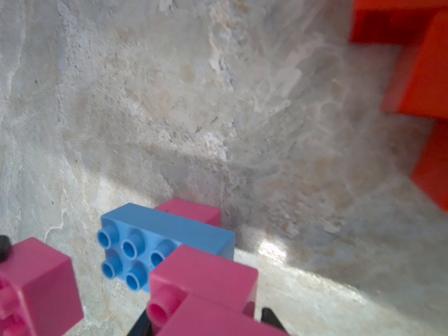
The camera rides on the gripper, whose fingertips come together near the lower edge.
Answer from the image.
How far does the hand need to go straight ahead to be even with the blue brick? Roughly is fine. Answer in a sentence.
Moving straight along its axis, the tool tip reaches the level of the blue brick after 20 millimetres.
How should I move — left/right, up/down — so the gripper aims at the blue brick? Roughly is fine. Answer in a sentence.
The lateral and vertical move bringing the gripper in line with the blue brick is 32 millimetres to the left and 26 millimetres up.
